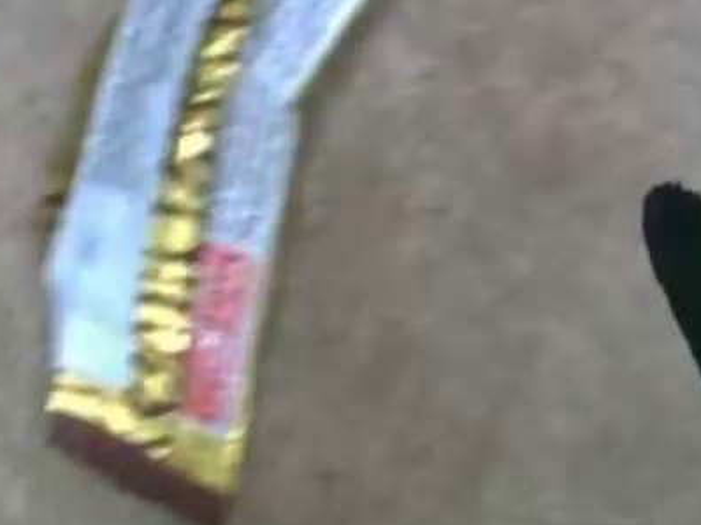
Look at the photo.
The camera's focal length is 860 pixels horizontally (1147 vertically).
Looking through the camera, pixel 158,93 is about 21.0 centimetres away.
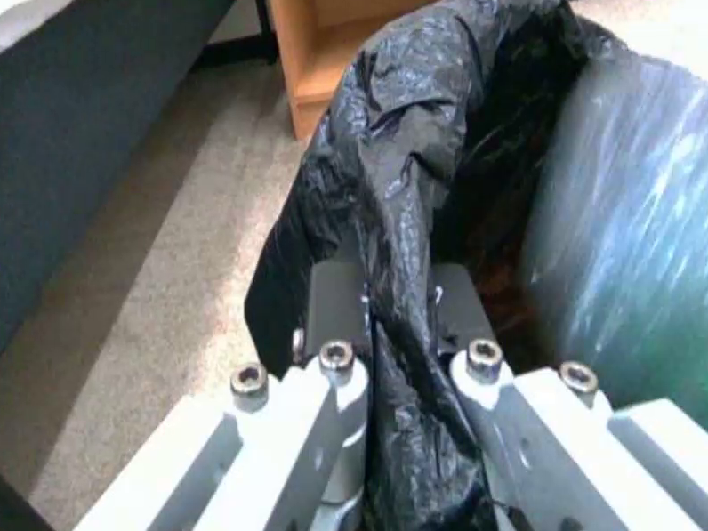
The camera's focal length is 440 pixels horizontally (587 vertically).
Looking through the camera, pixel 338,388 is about 9.1 centimetres away.
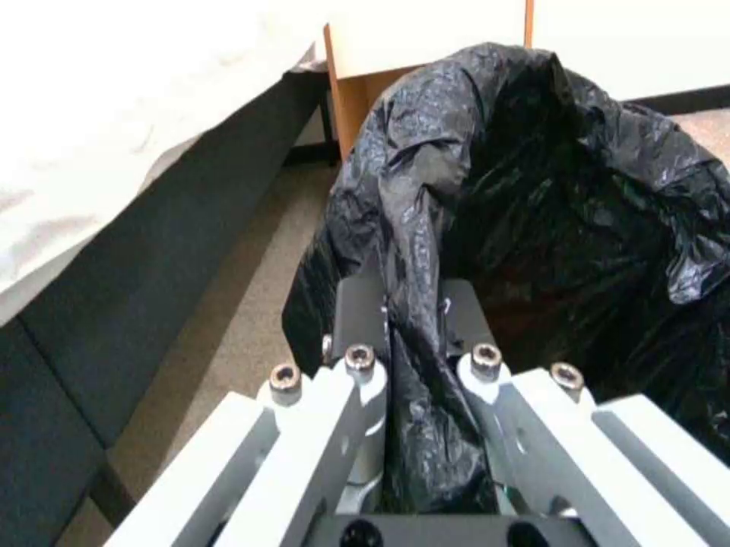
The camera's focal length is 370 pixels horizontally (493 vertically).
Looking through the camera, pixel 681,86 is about 99.4 centimetres away.
